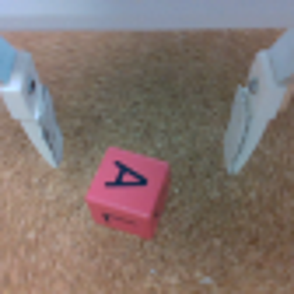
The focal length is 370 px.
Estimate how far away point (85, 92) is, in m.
0.27
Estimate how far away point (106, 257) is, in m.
0.21
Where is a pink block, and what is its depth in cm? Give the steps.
Pixel: (127, 190)
Edge pixels: (95, 181), (162, 201)
Size in pixels = √((162 − 95)² + (201 − 181)²) = 70 px
Real size ≈ 3.6 cm
Depth = focal length × real size / size in pixels = 370 × 3.6 / 70 = 19.0 cm
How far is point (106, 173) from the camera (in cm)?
19.1
